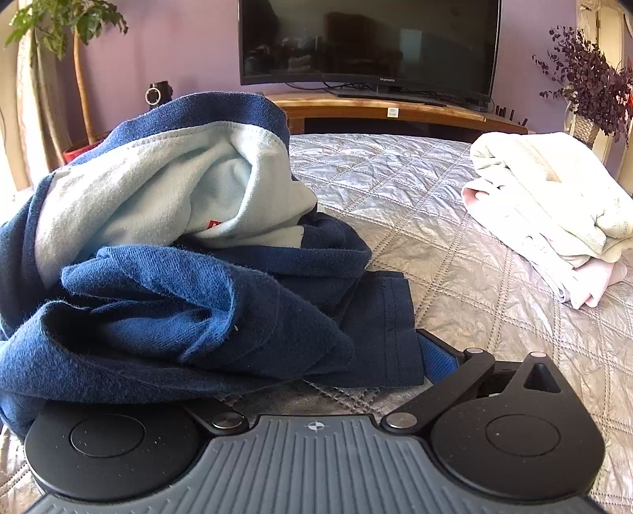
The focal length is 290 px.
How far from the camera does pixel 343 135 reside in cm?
46.6

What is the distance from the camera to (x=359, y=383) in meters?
0.118

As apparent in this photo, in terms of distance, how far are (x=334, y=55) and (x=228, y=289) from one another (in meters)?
1.093

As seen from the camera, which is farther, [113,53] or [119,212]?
[113,53]

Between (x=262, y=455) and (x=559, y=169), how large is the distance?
11.82 inches

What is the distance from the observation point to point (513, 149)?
19.9cm

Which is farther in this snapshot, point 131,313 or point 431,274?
point 431,274

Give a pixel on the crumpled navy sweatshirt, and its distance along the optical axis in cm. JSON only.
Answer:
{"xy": [178, 316], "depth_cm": 7.7}

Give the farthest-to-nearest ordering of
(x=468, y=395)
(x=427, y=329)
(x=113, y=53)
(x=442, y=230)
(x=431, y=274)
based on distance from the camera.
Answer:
(x=113, y=53) → (x=442, y=230) → (x=431, y=274) → (x=427, y=329) → (x=468, y=395)

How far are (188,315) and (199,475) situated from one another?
0.047 metres

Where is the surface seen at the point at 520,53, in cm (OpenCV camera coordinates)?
(116.9, -121.5, 105.2)

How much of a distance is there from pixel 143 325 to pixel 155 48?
4.662ft

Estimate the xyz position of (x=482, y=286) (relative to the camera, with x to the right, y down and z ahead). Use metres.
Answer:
(0.119, 0.015, 0.189)

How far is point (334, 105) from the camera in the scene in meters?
0.837

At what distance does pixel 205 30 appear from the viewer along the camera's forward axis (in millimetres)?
902

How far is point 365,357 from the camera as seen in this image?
0.412ft

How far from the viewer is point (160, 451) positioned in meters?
0.043

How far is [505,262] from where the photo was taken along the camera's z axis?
0.693 feet
